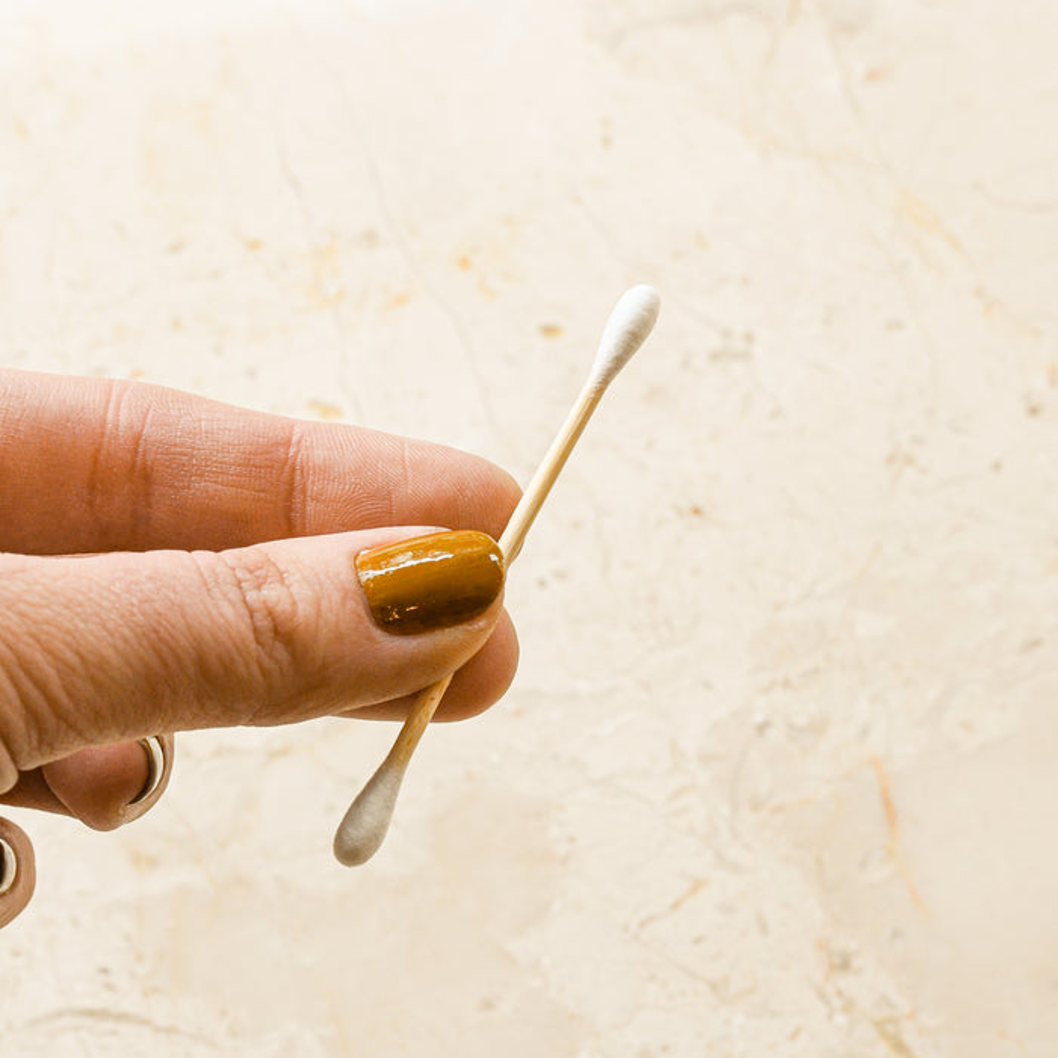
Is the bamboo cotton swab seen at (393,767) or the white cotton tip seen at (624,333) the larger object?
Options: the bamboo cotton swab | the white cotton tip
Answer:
the bamboo cotton swab
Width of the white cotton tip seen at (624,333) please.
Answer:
0.2 inches
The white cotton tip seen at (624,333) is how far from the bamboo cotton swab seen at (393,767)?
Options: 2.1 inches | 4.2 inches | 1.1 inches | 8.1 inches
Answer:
2.1 inches
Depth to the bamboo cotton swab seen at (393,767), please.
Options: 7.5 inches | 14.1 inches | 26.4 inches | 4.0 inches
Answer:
7.5 inches
